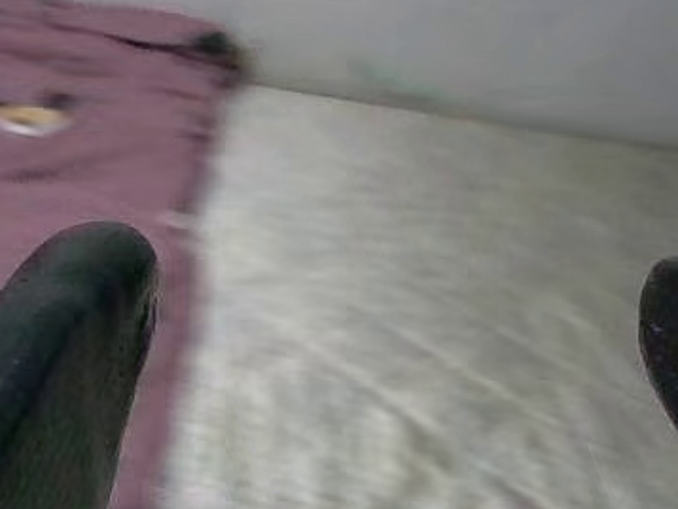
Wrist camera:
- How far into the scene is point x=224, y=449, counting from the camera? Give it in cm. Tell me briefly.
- Along the camera's viewing axis, point x=224, y=449 is 60.5 cm out.
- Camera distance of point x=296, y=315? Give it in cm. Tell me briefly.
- Measured from the camera, point x=296, y=315 is 77.6 cm away.
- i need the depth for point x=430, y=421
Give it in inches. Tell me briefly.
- The depth of point x=430, y=421 is 26.7 in.
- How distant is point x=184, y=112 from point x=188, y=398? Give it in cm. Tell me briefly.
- The actual distance between point x=188, y=398 and point x=184, y=112 is close to 53.1 cm.
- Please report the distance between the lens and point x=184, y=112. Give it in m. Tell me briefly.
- Point x=184, y=112 has a depth from the camera of 1.064 m.
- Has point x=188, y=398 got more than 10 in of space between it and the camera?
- yep
